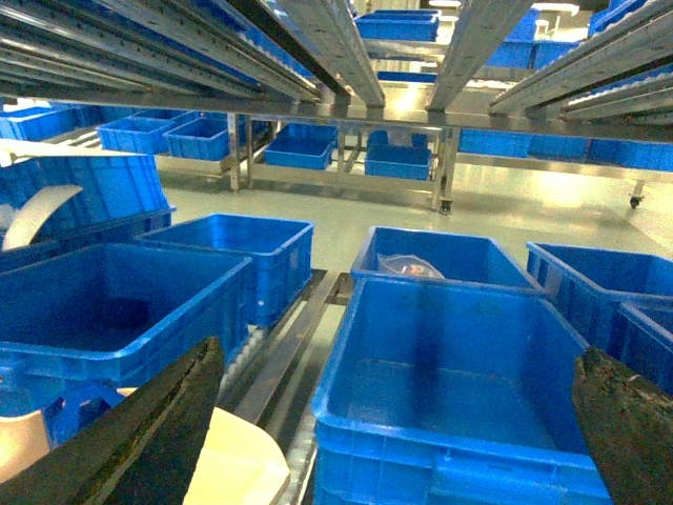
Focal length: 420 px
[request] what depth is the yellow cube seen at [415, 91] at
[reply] not in this picture
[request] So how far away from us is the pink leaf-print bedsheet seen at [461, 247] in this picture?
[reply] no pink leaf-print bedsheet visible
[request] Where in the image do you see a blue crate, and how far from the camera (in millimeters)?
[reply] [452, 400], 699 millimeters
